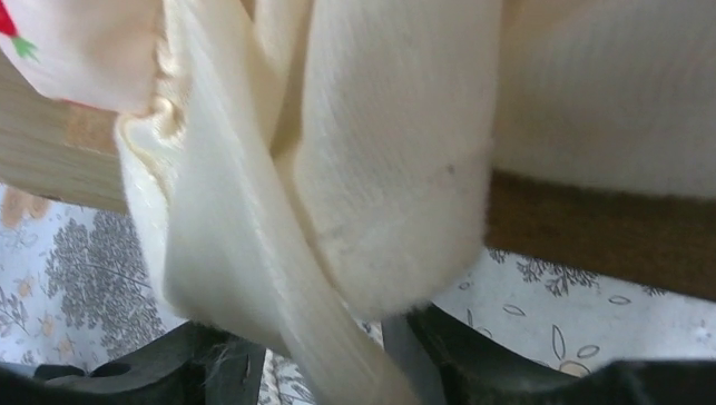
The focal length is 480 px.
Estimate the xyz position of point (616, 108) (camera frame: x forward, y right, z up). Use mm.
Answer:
(50, 25, 9)

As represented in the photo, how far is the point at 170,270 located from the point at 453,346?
0.166ft

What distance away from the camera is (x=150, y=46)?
7.2 centimetres

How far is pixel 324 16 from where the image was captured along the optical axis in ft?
0.16

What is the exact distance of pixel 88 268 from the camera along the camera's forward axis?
304mm

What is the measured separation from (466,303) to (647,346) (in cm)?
5.8

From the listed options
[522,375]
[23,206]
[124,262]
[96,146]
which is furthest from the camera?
[23,206]

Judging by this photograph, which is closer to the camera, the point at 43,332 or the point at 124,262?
the point at 124,262

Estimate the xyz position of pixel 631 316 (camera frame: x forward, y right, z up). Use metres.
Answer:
(0.155, 0.086, -0.036)

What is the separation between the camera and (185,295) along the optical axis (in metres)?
0.07

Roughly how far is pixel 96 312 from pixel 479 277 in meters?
0.24

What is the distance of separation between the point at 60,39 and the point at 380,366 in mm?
60

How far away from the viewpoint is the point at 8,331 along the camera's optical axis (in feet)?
1.12

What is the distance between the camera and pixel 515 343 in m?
0.17

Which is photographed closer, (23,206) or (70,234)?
(70,234)

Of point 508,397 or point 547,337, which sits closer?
point 508,397

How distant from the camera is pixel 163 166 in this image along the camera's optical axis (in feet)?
0.28

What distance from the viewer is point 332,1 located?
0.05 metres

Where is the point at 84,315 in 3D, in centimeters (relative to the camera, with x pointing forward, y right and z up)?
(29.7, -17.8, -7.3)

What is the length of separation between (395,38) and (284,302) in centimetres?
2.8

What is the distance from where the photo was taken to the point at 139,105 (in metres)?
0.08

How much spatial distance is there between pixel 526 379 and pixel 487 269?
0.384 feet

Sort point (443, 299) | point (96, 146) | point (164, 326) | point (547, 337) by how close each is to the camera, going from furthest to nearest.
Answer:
point (164, 326) → point (443, 299) → point (547, 337) → point (96, 146)
